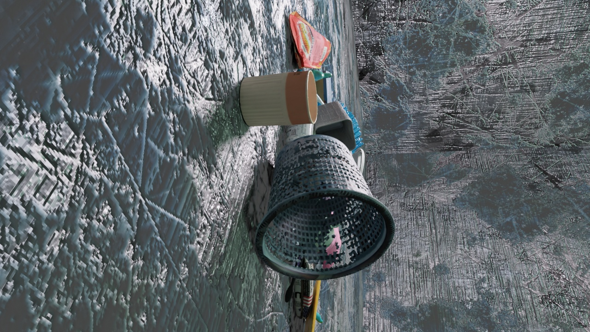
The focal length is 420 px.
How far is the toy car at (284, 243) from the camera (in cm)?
85.5
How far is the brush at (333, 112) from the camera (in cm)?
111.7
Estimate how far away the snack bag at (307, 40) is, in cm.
104.4
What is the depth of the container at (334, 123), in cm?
103.4
